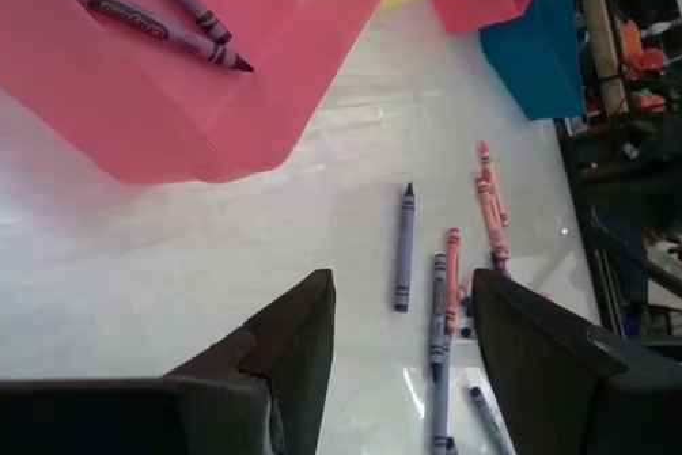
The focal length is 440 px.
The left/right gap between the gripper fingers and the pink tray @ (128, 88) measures 0.069 m to the left.
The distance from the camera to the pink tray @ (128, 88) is 0.109 m.
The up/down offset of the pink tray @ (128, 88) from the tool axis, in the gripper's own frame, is 0.048 m up.
